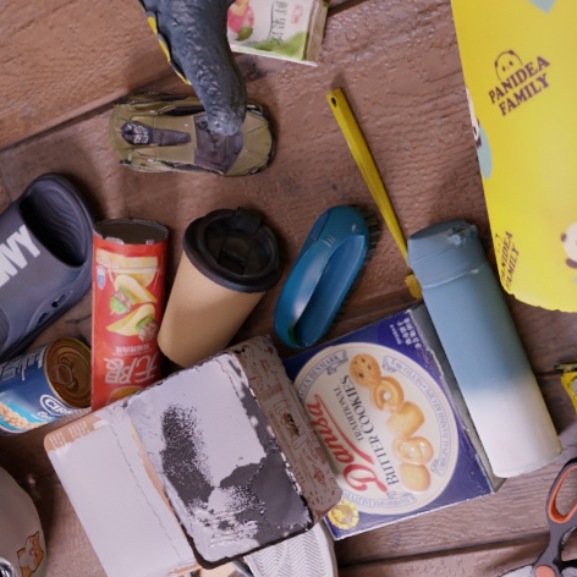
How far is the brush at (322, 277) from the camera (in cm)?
97.6
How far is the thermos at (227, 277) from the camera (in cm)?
101.8
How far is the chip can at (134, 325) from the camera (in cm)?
107.9
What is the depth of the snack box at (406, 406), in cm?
102.4
